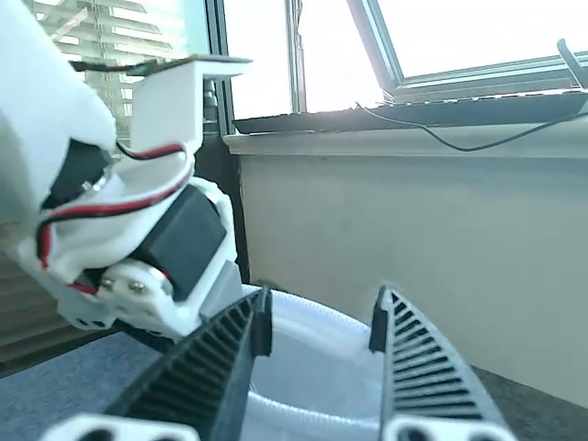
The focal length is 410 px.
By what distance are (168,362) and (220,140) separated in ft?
1.80

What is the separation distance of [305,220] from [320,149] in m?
0.12

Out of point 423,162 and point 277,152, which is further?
point 277,152

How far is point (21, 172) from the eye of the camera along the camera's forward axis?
3.83 inches

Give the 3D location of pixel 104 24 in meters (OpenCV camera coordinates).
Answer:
(-0.254, -0.249, 0.526)

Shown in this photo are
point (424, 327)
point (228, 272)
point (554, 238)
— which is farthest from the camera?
point (554, 238)

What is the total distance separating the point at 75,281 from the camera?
113 mm

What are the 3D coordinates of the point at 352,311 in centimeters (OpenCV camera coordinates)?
(6.7, 12.8, 58.2)

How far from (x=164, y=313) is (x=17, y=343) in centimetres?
58.9

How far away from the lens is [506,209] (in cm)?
38.5

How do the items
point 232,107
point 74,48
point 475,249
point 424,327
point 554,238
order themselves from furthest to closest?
1. point 232,107
2. point 74,48
3. point 475,249
4. point 554,238
5. point 424,327

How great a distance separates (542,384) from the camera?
422 mm

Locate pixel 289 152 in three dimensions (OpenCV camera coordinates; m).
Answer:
(-0.019, -0.087, 0.530)

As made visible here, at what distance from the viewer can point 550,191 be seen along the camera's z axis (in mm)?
354

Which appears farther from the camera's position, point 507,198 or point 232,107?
point 232,107

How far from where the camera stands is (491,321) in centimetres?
43.7

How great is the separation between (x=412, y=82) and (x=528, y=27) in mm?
211

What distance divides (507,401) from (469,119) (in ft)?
0.93

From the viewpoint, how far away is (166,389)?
85 mm

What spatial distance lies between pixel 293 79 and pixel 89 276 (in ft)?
1.98

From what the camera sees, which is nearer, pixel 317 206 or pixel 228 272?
pixel 228 272

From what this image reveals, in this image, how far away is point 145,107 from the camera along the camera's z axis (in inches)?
5.87

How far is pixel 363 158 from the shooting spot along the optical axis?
0.47 metres
